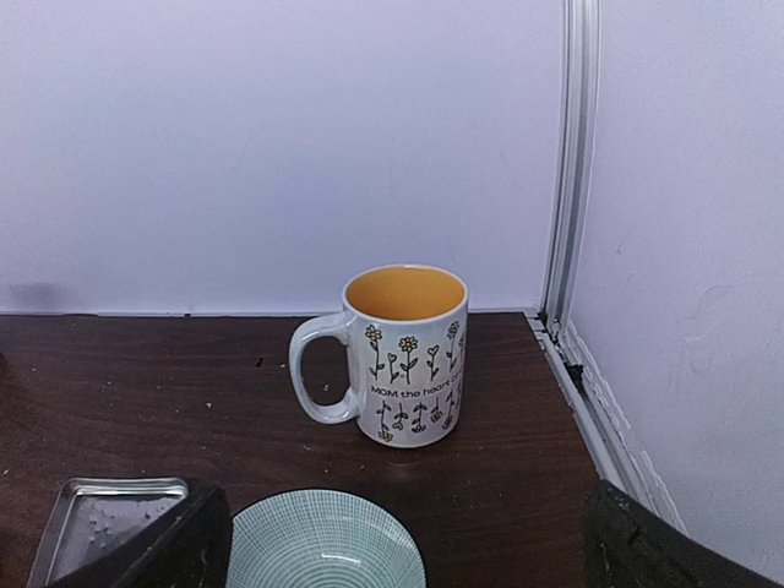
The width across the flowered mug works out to twelve centimetres.
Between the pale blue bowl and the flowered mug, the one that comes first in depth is the pale blue bowl.
